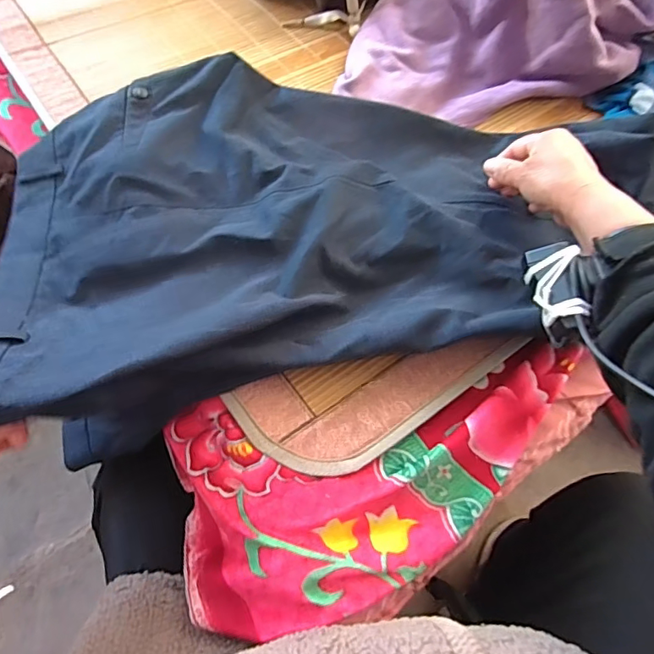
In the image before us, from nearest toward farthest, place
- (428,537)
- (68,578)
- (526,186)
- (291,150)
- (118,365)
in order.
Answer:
1. (118,365)
2. (428,537)
3. (526,186)
4. (291,150)
5. (68,578)

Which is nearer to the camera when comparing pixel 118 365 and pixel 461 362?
pixel 118 365

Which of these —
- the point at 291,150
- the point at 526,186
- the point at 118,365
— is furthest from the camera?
the point at 291,150

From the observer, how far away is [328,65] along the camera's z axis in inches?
23.57

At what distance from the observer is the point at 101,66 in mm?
561

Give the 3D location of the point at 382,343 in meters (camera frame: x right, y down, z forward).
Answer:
(0.044, 0.012, 0.404)

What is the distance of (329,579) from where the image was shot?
0.358m

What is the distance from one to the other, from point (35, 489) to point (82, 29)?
28.84 inches

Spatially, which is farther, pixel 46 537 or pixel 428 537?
pixel 46 537

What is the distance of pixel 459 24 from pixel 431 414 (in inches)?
18.61

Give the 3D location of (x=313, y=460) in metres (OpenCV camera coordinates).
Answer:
(-0.012, 0.104, 0.391)

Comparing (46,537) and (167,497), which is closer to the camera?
(167,497)

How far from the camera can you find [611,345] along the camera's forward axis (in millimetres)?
334

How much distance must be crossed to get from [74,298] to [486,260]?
1.183 ft

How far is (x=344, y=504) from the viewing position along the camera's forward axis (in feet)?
1.214

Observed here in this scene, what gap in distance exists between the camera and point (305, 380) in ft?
1.368

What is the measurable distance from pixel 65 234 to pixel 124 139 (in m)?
0.110

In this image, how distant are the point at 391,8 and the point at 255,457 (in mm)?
544

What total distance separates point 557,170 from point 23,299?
0.453m

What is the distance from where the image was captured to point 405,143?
519 mm

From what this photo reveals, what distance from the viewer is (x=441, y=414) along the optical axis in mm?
427

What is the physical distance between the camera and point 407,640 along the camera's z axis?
269 millimetres

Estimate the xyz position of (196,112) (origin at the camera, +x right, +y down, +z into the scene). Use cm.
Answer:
(-13.2, -21.8, 47.4)
